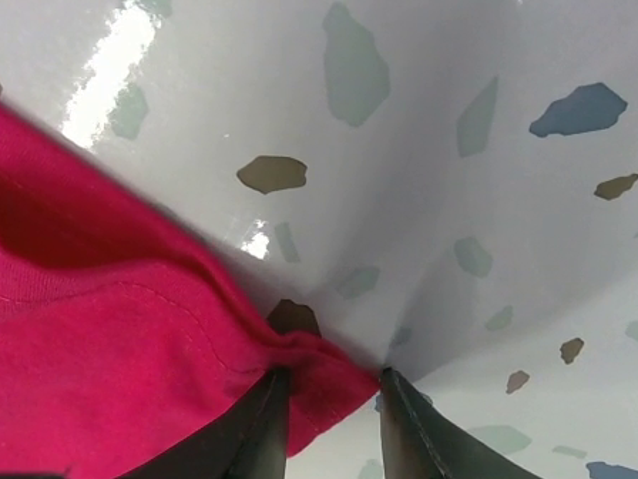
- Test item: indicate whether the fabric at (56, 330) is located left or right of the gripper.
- Left.
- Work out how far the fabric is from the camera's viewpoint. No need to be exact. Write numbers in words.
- Six inches.
